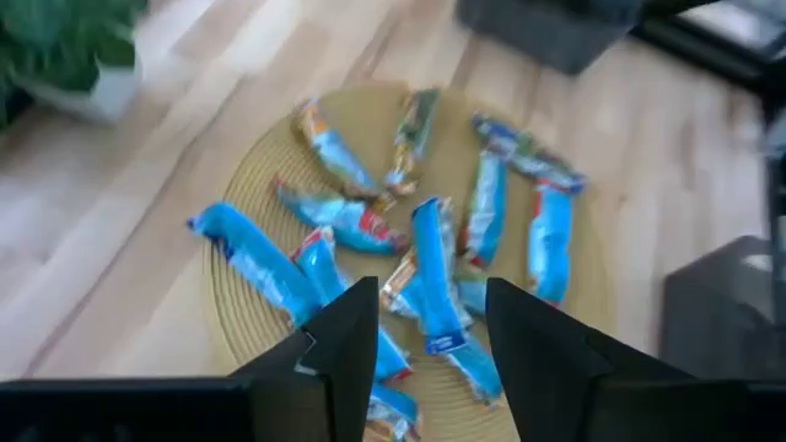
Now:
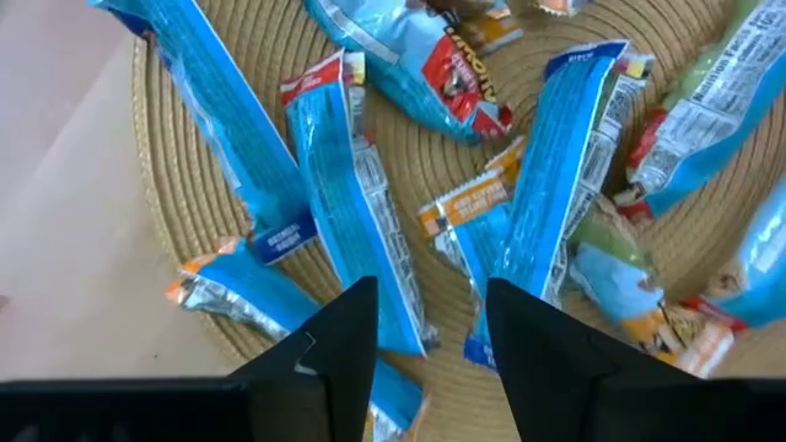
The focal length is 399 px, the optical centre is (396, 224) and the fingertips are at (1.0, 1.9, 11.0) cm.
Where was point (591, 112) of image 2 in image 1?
[436, 221]
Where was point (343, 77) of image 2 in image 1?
[323, 236]
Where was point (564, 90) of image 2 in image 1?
[422, 218]
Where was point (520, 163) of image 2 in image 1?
[417, 254]
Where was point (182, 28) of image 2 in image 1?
[244, 231]
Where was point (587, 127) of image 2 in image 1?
[437, 226]
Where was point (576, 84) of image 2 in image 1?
[426, 215]
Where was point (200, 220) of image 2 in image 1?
[251, 342]
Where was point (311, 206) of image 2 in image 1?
[322, 302]
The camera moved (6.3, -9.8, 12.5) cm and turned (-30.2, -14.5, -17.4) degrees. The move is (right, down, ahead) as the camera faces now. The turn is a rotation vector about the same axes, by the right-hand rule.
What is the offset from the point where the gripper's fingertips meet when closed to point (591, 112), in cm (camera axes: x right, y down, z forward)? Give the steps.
Match in image 1: (436, 221)
Lens distortion: small
With the camera's turn undone = (436, 221) rotated by (30.2, 14.5, 17.4) degrees = (595, 16)
Shift in y = 16 - 112 = -96 px
Pixels from centre = 16 - 224 = -208 px
Depth = (focal length * move down - pixels from centre * move ahead) / shift = (399 * (-9.8) - (-208) * 12.5) / (-96) = (-3910.2 - (-2600)) / (-96) = -1310.2 / (-96) = 13.6 cm
Right of the camera = (x - centre x) * depth / focal length = (591 - 396) * 13.6 / 399 = 6.6 cm
Down from the camera = (y - centre y) * depth / focal length = (112 - 224) * 13.6 / 399 = -3.8 cm
From the fingertips = (right, down, depth) - fingertips = (6.6, -3.8, 13.6) - (1.0, 1.9, 11.0) = (5.6, -5.7, 2.6) cm
Between the fingers? no
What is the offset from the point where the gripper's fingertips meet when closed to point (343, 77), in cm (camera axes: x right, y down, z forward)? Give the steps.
Match in image 1: (323, 236)
Lens distortion: small
With the camera's turn undone = (323, 236) rotated by (30.2, 14.5, 17.4) degrees = (458, 1)
Shift in x = 458 - 343 = 115 px
Pixels from centre = 458 - 396 = 62 px
Depth = (focal length * move right - pixels from centre * move ahead) / shift = (399 * 6.3 - 62 * 12.5) / 115 = (2513.7 - 775) / 115 = 1738.7 / 115 = 15.1 cm
Right of the camera = (x - centre x) * depth / focal length = (343 - 396) * 15.1 / 399 = -2.0 cm
Down from the camera = (y - centre y) * depth / focal length = (77 - 224) * 15.1 / 399 = -5.6 cm
From the fingertips = (right, down, depth) - fingertips = (-2.0, -5.6, 15.1) - (1.0, 1.9, 11.0) = (-3.0, -7.5, 4.1) cm
Between the fingers? no
